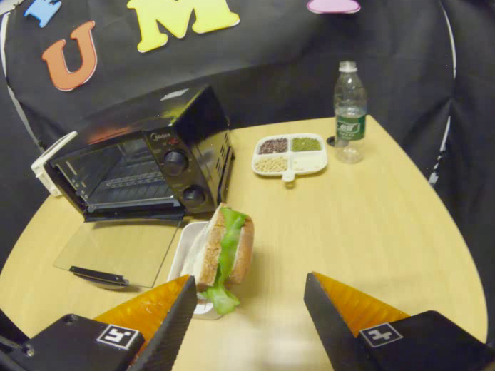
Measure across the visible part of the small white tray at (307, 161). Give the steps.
True size ≈ 15.9 cm
Opposite edges: (252, 160), (327, 155)
Apparent size = sqrt((327 - 252)^2 + (160 - 155)^2) = 75 px
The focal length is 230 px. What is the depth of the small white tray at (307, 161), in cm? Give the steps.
Depth = focal length * true size / apparent size = 230 * 15.9 / 75 = 48.8 cm
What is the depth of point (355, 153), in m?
0.406
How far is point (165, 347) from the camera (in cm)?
7.4
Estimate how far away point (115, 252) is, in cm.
37.7
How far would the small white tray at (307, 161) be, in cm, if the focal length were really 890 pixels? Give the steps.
Depth = focal length * true size / apparent size = 890 * 15.9 / 75 = 188.7 cm
